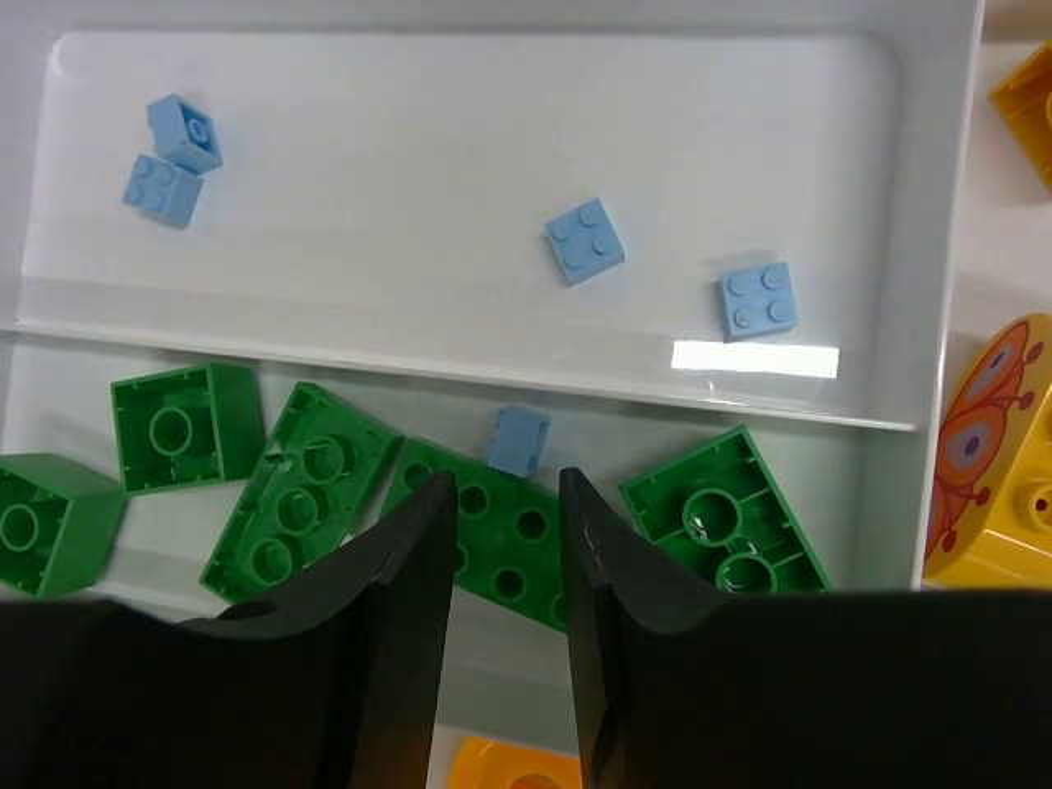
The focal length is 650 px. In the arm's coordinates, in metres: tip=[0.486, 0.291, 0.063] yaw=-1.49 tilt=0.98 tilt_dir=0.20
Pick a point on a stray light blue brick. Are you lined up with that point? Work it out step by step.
Stray light blue brick: pixel (516, 447)
Spot straight below the gripper: (519, 480)
Error right in the image: about 0.000 m
Error up in the image: about 0.008 m
Image right, in the arm's axes = (cos(yaw), sin(yaw)) = (cos(-1.49), sin(-1.49)) = (0.081, -0.997)
Image up, in the arm's axes = (-sin(yaw), cos(yaw)) = (0.997, 0.081)
Move = error right * image right + error up * image up = 0.000 * (0.081, -0.997) + 0.008 * (0.997, 0.081) = (0.008, 0.001) m
Target = tip + move = (0.486, 0.291) + (0.008, 0.001) = (0.494, 0.292) m
Length of the move = sqrt(0.008^2 + 0.001^2) = 0.008 m
Lined up (within 0.02 m)? 0.008 < 0.02, so yes
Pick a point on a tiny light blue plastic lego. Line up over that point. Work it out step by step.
Tiny light blue plastic lego: pixel (582, 237)
Spot straight below the gripper: (519, 480)
Error right in the image: about 0.016 m
Error up in the image: about 0.062 m
Image right, in the arm's axes = (cos(yaw), sin(yaw)) = (cos(-1.49), sin(-1.49)) = (0.081, -0.997)
Image up, in the arm's axes = (-sin(yaw), cos(yaw)) = (0.997, 0.081)
Move = error right * image right + error up * image up = 0.016 * (0.081, -0.997) + 0.062 * (0.997, 0.081) = (0.063, -0.011) m
Target = tip + move = (0.486, 0.291) + (0.063, -0.011) = (0.549, 0.280) m
Length of the move = sqrt(0.063^2 + (-0.011)^2) = 0.064 m
Lined up to begin with (within 0.02 m)? 0.064 >= 0.02, so no
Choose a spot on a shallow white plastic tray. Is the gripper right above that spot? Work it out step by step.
Shallow white plastic tray: pixel (406, 143)
Spot straight below the gripper: (519, 480)
Error right in the image: about -0.034 m
Error up in the image: about 0.096 m
Image right, in the arm's axes = (cos(yaw), sin(yaw)) = (cos(-1.49), sin(-1.49)) = (0.081, -0.997)
Image up, in the arm's axes = (-sin(yaw), cos(yaw)) = (0.997, 0.081)
Move = error right * image right + error up * image up = -0.034 * (0.081, -0.997) + 0.096 * (0.997, 0.081) = (0.093, 0.042) m
Target = tip + move = (0.486, 0.291) + (0.093, 0.042) = (0.579, 0.333) m
Length of the move = sqrt(0.093^2 + 0.042^2) = 0.102 m
Lined up (within 0.02 m)? 0.102 >= 0.02, so no
